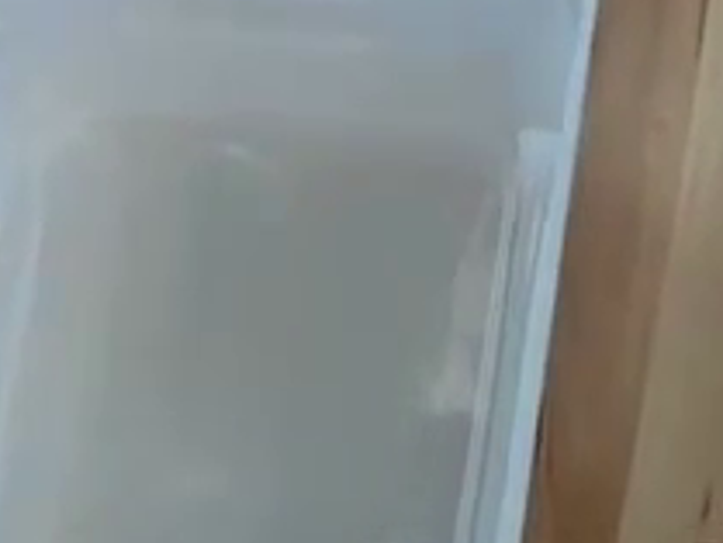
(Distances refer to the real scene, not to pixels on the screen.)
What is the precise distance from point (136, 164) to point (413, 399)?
0.297ft

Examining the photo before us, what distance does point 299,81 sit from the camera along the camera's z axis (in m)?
0.277

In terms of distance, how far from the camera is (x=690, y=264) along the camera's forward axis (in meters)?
0.266

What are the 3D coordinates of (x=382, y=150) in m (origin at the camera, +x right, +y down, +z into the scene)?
(0.006, -0.029, 0.280)

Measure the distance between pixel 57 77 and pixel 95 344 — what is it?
6.7 centimetres

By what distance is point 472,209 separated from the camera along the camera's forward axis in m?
0.274

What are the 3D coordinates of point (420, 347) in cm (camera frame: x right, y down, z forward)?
(1.5, 1.9, 27.0)

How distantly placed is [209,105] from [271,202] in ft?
0.094

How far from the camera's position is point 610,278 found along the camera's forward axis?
26.8cm

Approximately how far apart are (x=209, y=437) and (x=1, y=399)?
0.053 meters

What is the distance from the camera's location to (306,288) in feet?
0.908

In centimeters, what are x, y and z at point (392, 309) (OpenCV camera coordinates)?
(0.8, 1.0, 27.3)

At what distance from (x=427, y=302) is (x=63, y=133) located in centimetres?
10.1

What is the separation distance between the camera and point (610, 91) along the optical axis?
0.277 meters

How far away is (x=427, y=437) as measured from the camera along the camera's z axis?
265 mm

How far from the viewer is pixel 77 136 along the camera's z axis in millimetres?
292

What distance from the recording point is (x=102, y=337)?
0.925 feet
